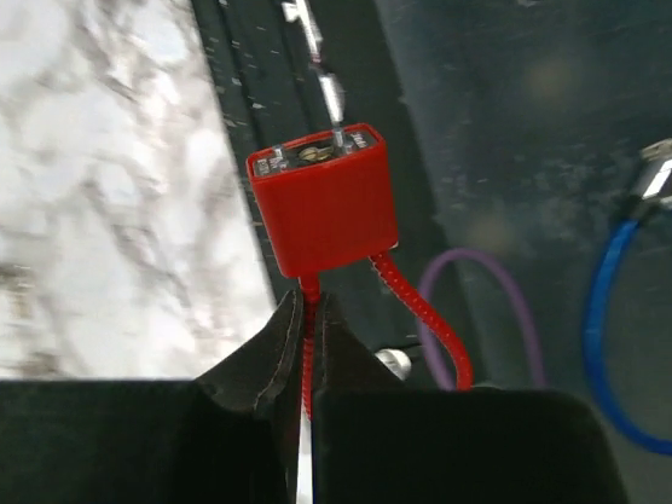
Give me the depth of the surface at (x=218, y=70). Give it in inches.
Answer: 14.9
What is the depth value of the surface at (x=330, y=265) (inches)?
Answer: 4.9
Depth reading at the surface at (x=560, y=0) (inches)?
Answer: 15.9
